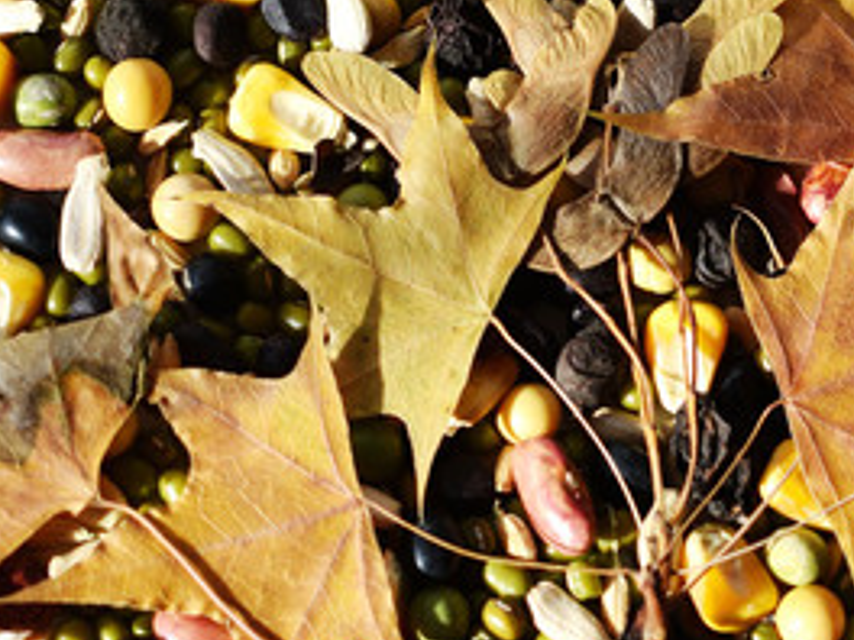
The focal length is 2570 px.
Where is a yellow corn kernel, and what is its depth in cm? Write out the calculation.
Location: (283, 111)
Opposite edges: (234, 95), (341, 134)
Apparent size = √((341 − 234)² + (134 − 95)²) = 114 px
Actual size ≈ 1.2 cm
Depth = focal length × actual size ÷ apparent size = 2570 × 1.2 ÷ 114 = 27.1 cm
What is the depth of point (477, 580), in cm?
25.9
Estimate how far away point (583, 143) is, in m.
0.262
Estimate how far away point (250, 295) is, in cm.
26.4
